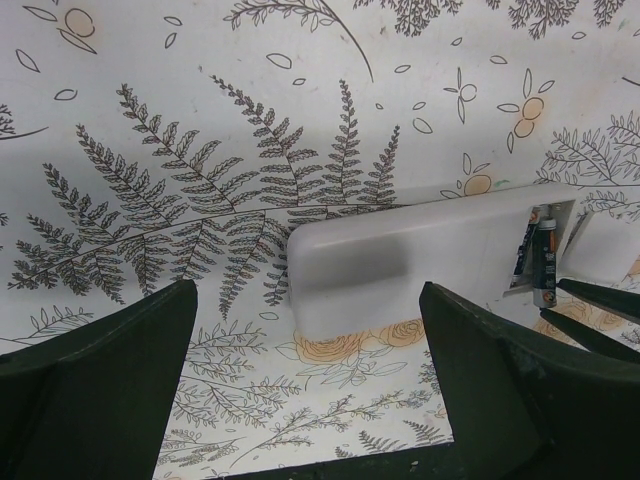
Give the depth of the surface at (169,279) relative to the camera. Roughly 0.162 metres from the viewpoint.
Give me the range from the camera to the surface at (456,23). The surface at (456,23) sits about 0.134 metres away.
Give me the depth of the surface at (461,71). The camera is 0.143 metres from the surface at (461,71).
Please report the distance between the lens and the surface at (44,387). Somewhere near 0.066 metres.
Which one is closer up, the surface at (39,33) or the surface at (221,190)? The surface at (39,33) sits closer.
